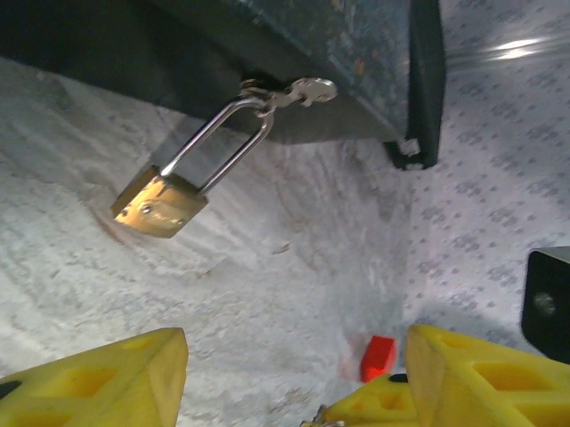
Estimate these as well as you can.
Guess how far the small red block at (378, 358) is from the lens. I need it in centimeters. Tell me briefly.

43.4 centimetres, roughly.

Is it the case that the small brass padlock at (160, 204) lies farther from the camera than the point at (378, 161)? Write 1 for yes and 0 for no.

0

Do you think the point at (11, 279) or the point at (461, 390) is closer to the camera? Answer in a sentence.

The point at (461, 390) is the nearer one.

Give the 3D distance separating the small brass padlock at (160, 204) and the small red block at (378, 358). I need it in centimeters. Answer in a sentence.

It's about 38.4 centimetres.

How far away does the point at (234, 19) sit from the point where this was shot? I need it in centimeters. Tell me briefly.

Looks like 7.8 centimetres.

